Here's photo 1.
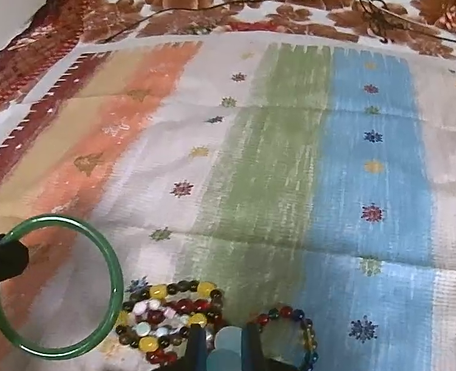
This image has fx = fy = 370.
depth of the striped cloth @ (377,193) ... 13.7 inches
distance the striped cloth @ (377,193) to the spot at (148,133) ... 11.0 inches
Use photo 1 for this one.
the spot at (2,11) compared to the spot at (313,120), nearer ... the spot at (313,120)
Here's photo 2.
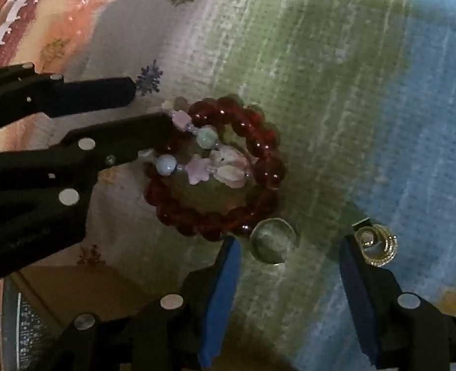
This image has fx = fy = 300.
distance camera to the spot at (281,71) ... 5.3 inches
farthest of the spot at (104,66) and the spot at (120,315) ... the spot at (104,66)
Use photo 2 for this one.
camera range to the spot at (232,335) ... 5.3 inches
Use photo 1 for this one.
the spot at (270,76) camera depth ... 20.6 inches
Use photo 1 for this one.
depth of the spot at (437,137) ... 15.7 inches
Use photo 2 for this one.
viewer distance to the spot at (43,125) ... 7.9 inches
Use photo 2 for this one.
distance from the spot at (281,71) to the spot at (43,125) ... 7.3 inches
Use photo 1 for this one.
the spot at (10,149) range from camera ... 19.8 inches
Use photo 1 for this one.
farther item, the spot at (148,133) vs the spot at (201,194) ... the spot at (148,133)
